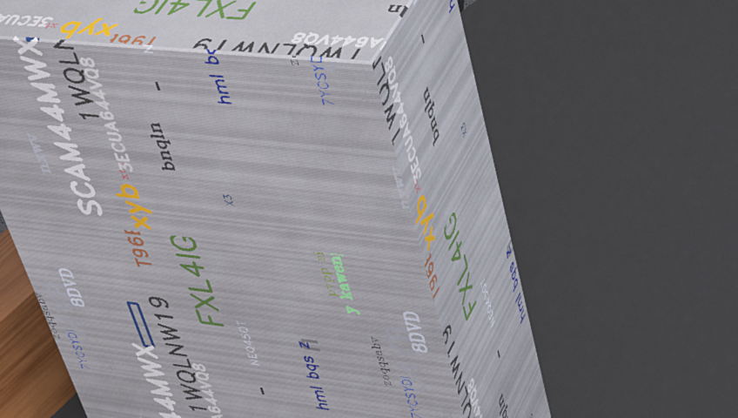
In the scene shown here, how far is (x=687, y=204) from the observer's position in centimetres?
83.3

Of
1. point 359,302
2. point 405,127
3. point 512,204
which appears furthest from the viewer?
point 512,204

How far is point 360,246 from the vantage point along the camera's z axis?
62.7 centimetres

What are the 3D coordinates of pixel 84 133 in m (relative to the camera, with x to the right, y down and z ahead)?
(-0.089, -0.024, 0.643)

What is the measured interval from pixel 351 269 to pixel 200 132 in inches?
2.49

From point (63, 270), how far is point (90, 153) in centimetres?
6.1

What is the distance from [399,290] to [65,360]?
6.01 inches

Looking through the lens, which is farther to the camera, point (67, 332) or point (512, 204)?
point (512, 204)

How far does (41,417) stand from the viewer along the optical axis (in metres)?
0.81

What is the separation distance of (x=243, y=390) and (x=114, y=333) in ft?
0.16

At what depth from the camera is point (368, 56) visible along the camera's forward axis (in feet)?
1.90

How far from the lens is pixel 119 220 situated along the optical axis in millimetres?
665

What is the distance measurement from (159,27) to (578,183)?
290 millimetres

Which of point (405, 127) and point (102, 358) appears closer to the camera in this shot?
point (405, 127)

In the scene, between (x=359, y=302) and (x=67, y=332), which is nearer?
(x=359, y=302)

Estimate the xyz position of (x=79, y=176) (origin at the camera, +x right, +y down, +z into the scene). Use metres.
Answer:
(-0.092, -0.010, 0.658)

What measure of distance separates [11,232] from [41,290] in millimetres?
26

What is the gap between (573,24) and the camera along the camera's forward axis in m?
0.95

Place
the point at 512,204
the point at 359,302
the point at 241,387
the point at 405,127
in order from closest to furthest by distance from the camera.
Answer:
the point at 405,127 < the point at 359,302 < the point at 241,387 < the point at 512,204

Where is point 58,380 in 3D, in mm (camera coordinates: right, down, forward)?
(-123, 68, 814)

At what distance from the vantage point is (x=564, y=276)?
815 mm

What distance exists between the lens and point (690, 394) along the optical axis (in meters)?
0.75

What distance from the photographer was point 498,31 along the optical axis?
0.96 metres
